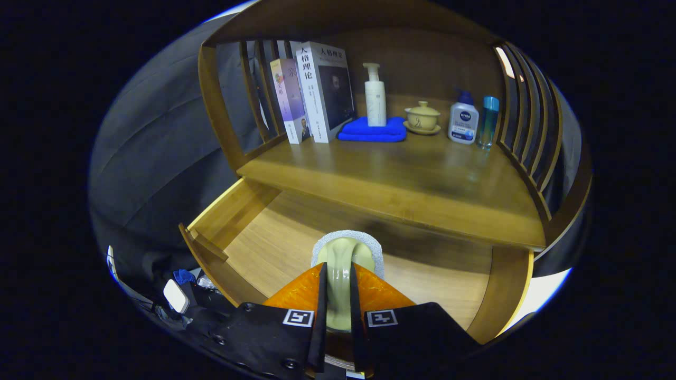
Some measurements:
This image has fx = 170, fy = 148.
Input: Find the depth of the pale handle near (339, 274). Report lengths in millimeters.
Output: 124 mm
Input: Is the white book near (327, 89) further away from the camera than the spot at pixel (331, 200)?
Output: yes
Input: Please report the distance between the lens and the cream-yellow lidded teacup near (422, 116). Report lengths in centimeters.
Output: 28.9 cm
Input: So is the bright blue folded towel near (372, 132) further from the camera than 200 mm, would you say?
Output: yes
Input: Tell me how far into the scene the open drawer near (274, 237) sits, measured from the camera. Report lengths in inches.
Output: 11.7 in
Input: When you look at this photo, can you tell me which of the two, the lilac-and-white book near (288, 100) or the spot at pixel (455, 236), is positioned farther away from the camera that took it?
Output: the lilac-and-white book near (288, 100)
